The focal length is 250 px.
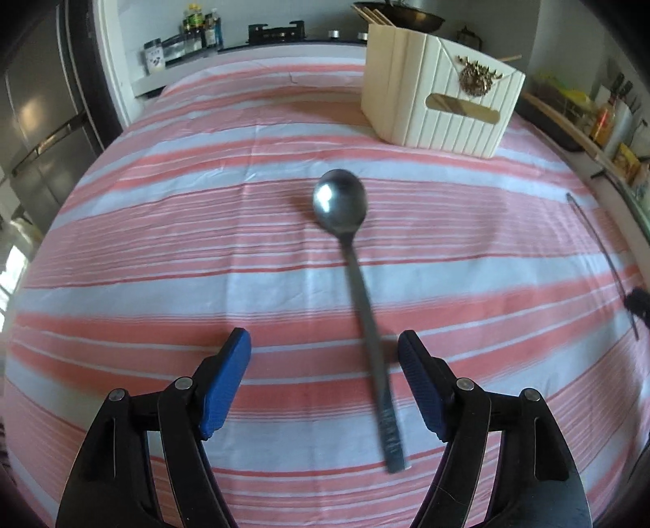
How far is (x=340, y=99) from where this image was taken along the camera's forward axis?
0.976 feet

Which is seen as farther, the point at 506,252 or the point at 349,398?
the point at 506,252

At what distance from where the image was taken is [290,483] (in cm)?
8.1

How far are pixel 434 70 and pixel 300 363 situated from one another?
24.8 centimetres

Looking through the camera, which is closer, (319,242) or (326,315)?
(326,315)

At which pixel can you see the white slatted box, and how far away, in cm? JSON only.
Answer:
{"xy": [442, 109], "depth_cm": 18.6}

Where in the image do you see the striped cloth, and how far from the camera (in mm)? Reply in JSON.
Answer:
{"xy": [162, 243], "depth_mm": 153}

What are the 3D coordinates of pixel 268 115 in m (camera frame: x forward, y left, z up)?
(0.261, 0.067, 0.189)

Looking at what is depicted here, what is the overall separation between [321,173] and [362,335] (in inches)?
5.23

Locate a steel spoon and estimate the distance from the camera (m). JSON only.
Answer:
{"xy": [341, 202], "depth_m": 0.153}

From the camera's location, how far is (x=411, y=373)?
9.5cm

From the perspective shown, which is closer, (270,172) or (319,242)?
(319,242)

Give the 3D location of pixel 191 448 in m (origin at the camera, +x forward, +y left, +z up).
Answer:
(0.045, 0.033, -0.046)

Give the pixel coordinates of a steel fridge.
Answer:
(36, 121)

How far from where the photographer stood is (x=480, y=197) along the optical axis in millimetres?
190

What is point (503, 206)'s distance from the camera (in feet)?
0.610

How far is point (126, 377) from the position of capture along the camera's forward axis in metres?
0.100

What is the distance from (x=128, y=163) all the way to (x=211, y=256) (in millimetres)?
214

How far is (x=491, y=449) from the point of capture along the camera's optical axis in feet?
0.273

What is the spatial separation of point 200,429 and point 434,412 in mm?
74

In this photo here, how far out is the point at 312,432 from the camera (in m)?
0.096
